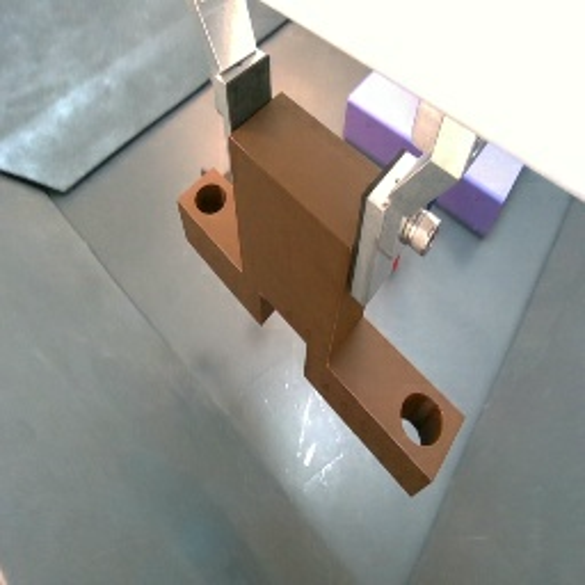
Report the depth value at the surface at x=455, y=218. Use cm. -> 48.7 cm
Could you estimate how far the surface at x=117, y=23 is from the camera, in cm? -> 52.7 cm
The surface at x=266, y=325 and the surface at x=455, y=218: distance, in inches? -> 11.2 in
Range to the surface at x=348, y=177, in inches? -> 5.3 in
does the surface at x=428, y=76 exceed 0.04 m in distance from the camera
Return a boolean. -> true
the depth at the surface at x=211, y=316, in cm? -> 42.4 cm
